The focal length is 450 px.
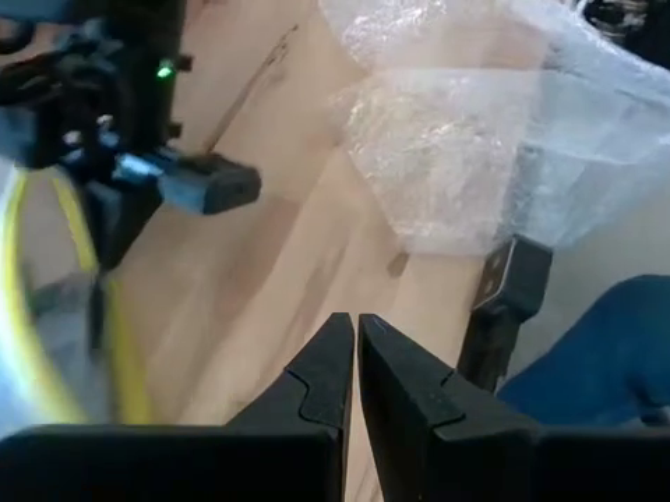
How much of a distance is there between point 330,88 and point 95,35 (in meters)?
0.219

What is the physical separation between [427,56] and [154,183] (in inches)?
10.62

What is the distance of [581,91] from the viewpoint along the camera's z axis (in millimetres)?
376

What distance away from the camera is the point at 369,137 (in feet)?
1.265

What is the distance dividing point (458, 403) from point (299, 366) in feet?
0.085

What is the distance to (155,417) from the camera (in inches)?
11.10

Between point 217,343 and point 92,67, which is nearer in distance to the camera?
point 92,67

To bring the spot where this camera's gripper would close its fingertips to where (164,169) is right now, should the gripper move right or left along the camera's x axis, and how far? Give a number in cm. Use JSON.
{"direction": "left", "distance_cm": 10.0}

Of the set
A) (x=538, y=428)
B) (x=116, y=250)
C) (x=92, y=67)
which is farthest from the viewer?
(x=116, y=250)

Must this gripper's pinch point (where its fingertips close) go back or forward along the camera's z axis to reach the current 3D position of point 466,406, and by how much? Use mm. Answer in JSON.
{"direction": "back", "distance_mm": 46}

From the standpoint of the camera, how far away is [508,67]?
0.393 meters

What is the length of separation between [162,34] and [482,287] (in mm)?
257

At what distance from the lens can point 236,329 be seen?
0.311 meters

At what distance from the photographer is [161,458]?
3.4 centimetres

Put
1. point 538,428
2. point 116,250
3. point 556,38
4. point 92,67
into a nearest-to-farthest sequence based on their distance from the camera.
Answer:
point 538,428 → point 92,67 → point 116,250 → point 556,38

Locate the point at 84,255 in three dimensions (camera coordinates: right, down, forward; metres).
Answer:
(-0.186, 0.004, 0.322)

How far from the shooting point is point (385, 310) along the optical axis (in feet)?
1.069

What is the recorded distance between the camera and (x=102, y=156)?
0.854ft

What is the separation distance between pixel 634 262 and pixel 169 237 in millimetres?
1204

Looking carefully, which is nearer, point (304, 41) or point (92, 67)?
point (92, 67)

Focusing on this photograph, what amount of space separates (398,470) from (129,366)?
0.890 ft

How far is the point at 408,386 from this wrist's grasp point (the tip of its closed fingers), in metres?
0.042

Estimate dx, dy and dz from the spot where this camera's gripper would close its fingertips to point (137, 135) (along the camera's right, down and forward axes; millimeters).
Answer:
(-119, -87, 148)

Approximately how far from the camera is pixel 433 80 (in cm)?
39.7

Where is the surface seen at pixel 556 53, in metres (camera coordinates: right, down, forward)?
(0.184, -0.165, 0.387)

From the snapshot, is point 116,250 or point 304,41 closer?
point 116,250

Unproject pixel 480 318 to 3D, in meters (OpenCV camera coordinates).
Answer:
(0.099, 0.046, 0.314)
